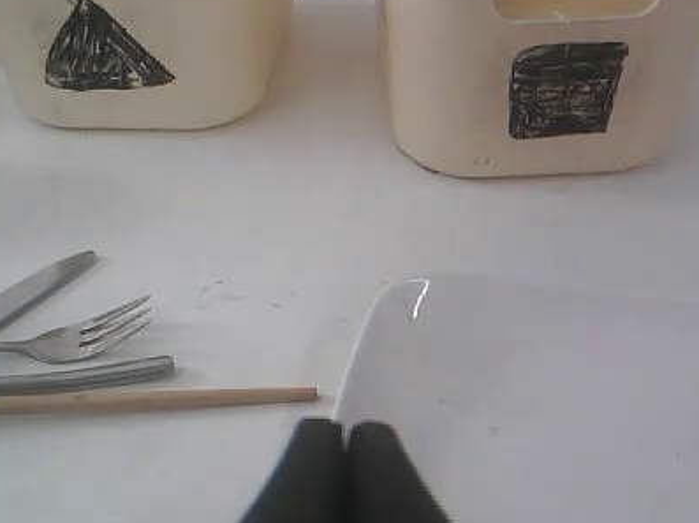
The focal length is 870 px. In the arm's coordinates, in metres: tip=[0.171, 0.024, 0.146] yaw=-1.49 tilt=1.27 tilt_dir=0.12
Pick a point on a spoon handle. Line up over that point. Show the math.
Spoon handle: pixel (14, 379)
Where the gripper would land: below the image
Gap right in the image ~ -0.153 m
Gap up in the image ~ 0.186 m
Image right, in the arm's axes = (cos(yaw), sin(yaw)) = (cos(-1.49), sin(-1.49)) = (0.081, -0.997)
Image up, in the arm's axes = (-sin(yaw), cos(yaw)) = (0.997, 0.081)
Move = gap right * image right + gap up * image up = -0.153 * (0.081, -0.997) + 0.186 * (0.997, 0.081) = (0.173, 0.168) m
Goal = tip + move = (0.171, 0.024) + (0.173, 0.168) = (0.344, 0.192) m
Length of the move = sqrt(0.173**2 + 0.168**2) = 0.241 m
Lined up before moving (within 0.02 m)? 0.241 >= 0.02, so no
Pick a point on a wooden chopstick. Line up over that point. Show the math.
Wooden chopstick: pixel (50, 402)
Where the gripper would land: below the image
Gap right in the image ~ -0.135 m
Gap up in the image ~ 0.171 m
Image right, in the arm's axes = (cos(yaw), sin(yaw)) = (cos(-1.49), sin(-1.49)) = (0.081, -0.997)
Image up, in the arm's axes = (-sin(yaw), cos(yaw)) = (0.997, 0.081)
Move = gap right * image right + gap up * image up = -0.135 * (0.081, -0.997) + 0.171 * (0.997, 0.081) = (0.160, 0.148) m
Goal = tip + move = (0.171, 0.024) + (0.160, 0.148) = (0.331, 0.172) m
Length of the move = sqrt(0.160**2 + 0.148**2) = 0.218 m
Lined up before moving (within 0.02 m)? 0.218 >= 0.02, so no
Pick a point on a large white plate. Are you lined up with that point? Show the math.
Large white plate: pixel (629, 444)
Where the gripper would land: below the image
Gap right in the image ~ 0.097 m
Gap up in the image ~ 0.144 m
Image right, in the arm's axes = (cos(yaw), sin(yaw)) = (cos(-1.49), sin(-1.49)) = (0.081, -0.997)
Image up, in the arm's axes = (-sin(yaw), cos(yaw)) = (0.997, 0.081)
Move = gap right * image right + gap up * image up = 0.097 * (0.081, -0.997) + 0.144 * (0.997, 0.081) = (0.151, -0.085) m
Goal = tip + move = (0.171, 0.024) + (0.151, -0.085) = (0.322, -0.061) m
Length of the move = sqrt(0.151**2 + (-0.085)**2) = 0.173 m
Lined up (within 0.02 m)? 0.173 >= 0.02, so no
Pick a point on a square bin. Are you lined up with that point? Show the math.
Square bin: pixel (559, 20)
Where the gripper would land: below the image
Gap right in the image ~ 0.096 m
Gap up in the image ~ 0.319 m
Image right, in the arm's axes = (cos(yaw), sin(yaw)) = (cos(-1.49), sin(-1.49)) = (0.081, -0.997)
Image up, in the arm's axes = (-sin(yaw), cos(yaw)) = (0.997, 0.081)
Move = gap right * image right + gap up * image up = 0.096 * (0.081, -0.997) + 0.319 * (0.997, 0.081) = (0.326, -0.070) m
Goal = tip + move = (0.171, 0.024) + (0.326, -0.070) = (0.497, -0.046) m
Length of the move = sqrt(0.326**2 + (-0.070)**2) = 0.333 m
Lined up (within 0.02 m)? 0.333 >= 0.02, so no
